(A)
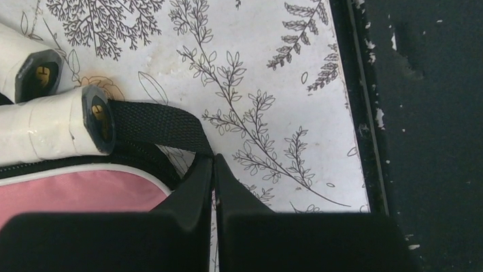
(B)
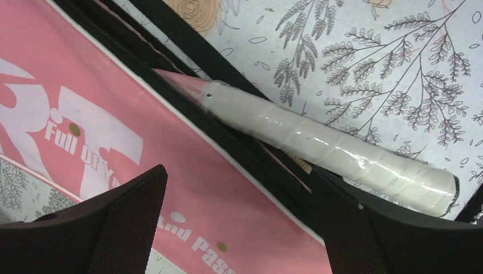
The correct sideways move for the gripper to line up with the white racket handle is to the right.
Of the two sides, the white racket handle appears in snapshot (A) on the left.
